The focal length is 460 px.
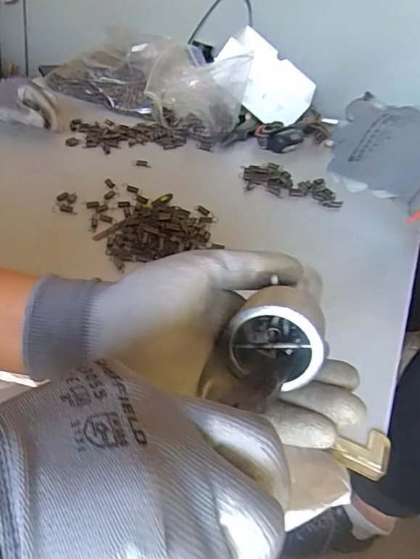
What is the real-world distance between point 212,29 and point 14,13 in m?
0.48

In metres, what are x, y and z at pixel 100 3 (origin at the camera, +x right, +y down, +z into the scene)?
(-0.266, -0.593, 1.048)

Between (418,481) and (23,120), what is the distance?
29.35 inches

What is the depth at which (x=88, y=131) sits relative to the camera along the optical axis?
2.649 ft

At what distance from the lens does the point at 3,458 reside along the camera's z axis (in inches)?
4.42

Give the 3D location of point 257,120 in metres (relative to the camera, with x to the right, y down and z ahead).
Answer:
(0.061, -0.289, 0.952)

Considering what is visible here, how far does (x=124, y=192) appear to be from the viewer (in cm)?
66.8

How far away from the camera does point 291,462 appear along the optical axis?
0.41m

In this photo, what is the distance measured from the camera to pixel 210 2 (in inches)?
39.46

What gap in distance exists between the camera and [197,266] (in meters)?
0.26

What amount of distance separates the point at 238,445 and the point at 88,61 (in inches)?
36.25

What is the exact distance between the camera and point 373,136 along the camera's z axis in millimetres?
500

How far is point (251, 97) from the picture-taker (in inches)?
35.96

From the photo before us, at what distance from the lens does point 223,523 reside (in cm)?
12.5

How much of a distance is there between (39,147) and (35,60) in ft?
1.75

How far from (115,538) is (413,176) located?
46.5cm

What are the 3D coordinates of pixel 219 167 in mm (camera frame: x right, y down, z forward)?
(-7, -176, 805)
